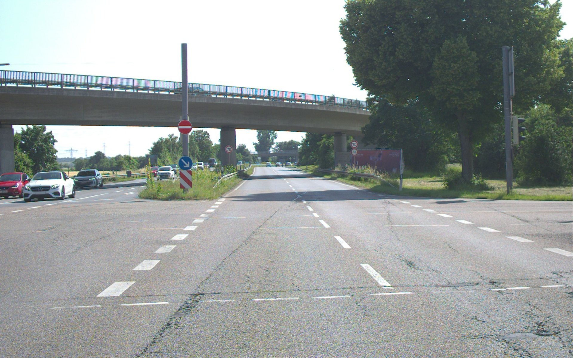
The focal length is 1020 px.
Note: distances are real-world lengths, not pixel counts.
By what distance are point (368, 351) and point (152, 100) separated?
2863 inches

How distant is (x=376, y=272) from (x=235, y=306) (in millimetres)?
3789

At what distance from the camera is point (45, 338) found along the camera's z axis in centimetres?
887

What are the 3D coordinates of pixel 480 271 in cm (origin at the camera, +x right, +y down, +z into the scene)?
(274, 134, 1431)

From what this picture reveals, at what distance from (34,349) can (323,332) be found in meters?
2.57

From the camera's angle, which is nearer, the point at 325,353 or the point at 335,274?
the point at 325,353

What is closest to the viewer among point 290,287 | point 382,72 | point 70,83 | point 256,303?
point 256,303

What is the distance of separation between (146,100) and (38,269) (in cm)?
6535

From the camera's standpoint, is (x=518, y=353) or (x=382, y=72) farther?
(x=382, y=72)

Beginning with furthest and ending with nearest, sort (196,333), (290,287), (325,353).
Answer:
(290,287) → (196,333) → (325,353)

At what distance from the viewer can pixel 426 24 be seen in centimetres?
5472

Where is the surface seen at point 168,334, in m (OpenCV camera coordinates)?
(-1.03, 1.39, 9.01)

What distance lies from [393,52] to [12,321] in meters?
43.9

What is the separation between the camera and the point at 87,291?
1202 cm

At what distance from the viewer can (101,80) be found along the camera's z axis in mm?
72645

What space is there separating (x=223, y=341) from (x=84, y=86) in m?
65.7

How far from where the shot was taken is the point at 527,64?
49649mm

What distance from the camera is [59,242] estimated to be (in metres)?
19.5

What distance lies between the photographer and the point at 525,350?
27.8ft

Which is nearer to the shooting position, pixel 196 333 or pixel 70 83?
pixel 196 333

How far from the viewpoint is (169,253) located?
17.1 metres

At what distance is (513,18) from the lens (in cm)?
4990

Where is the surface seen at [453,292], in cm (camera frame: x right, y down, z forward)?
(197, 136, 1192)
